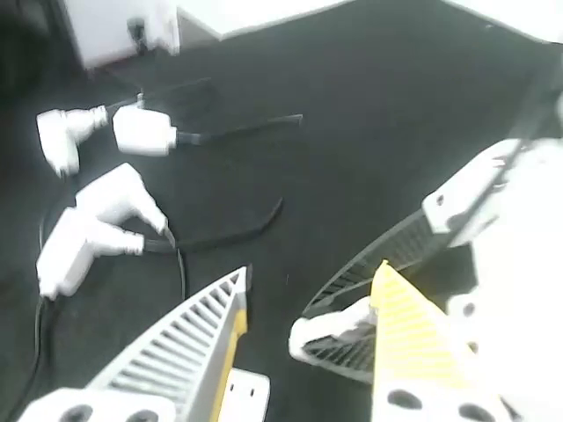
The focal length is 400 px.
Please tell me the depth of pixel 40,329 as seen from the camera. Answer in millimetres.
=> ~266 mm
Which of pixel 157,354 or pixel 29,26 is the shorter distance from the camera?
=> pixel 157,354
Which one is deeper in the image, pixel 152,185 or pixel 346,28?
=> pixel 346,28
